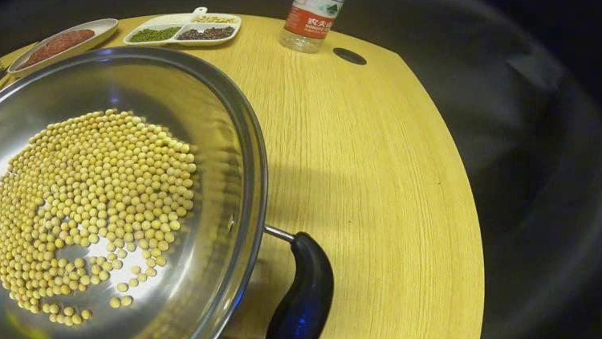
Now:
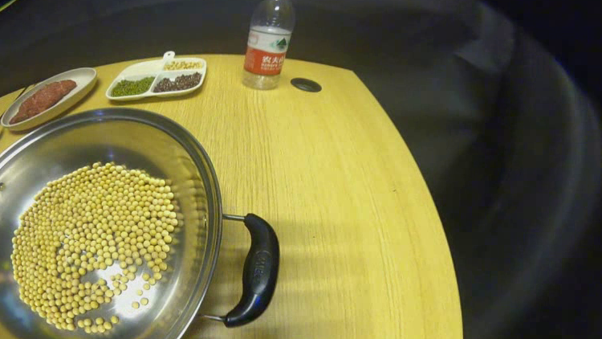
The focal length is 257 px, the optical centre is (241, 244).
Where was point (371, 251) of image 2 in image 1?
[409, 248]
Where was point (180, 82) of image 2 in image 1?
[209, 33]
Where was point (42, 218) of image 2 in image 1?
[32, 165]
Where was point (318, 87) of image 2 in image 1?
[362, 61]
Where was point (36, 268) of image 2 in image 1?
[10, 227]
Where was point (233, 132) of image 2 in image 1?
[266, 88]
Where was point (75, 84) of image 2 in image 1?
[93, 33]
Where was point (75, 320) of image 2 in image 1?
[41, 303]
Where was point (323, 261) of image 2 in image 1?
[358, 251]
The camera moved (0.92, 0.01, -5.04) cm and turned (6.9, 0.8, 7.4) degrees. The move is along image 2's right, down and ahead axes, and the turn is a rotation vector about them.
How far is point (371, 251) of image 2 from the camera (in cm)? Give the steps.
Match in image 1: (409, 248)
Lens distortion: too large to triangulate
Depth ≈ 23.4 cm
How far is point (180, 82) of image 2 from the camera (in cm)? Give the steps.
Match in image 1: (209, 33)
Lens distortion: too large to triangulate
Depth ≈ 32.0 cm
